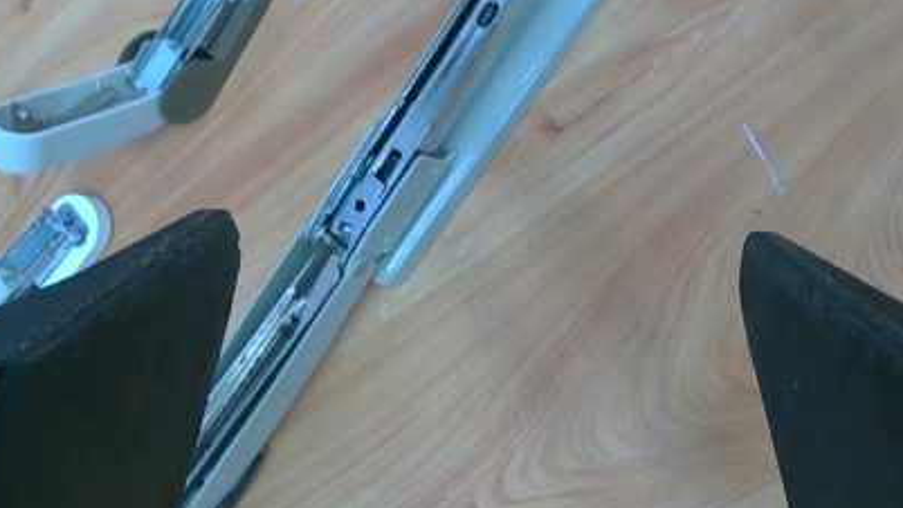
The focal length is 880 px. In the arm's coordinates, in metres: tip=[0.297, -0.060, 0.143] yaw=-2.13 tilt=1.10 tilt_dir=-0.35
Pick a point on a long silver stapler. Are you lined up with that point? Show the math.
Long silver stapler: at (454, 113)
Going straight down, the gripper lands at: (645, 270)
Error right in the image ≈ -0.057 m
Error up in the image ≈ 0.048 m
Image right, in the arm's axes = (cos(yaw), sin(yaw)) = (cos(-2.13), sin(-2.13)) = (-0.531, -0.848)
Image up, in the arm's axes = (-sin(yaw), cos(yaw)) = (0.848, -0.531)
Move = error right × image right + error up × image up = -0.057 × (-0.531, -0.848) + 0.048 × (0.848, -0.531) = (0.071, 0.023) m
Target = tip + move = (0.297, -0.060) + (0.071, 0.023) = (0.368, -0.037) m
Distance to move = √(0.071² + 0.023²) = 0.075 m
Lined up (within 0.02 m)? 0.075 ≥ 0.02, so no
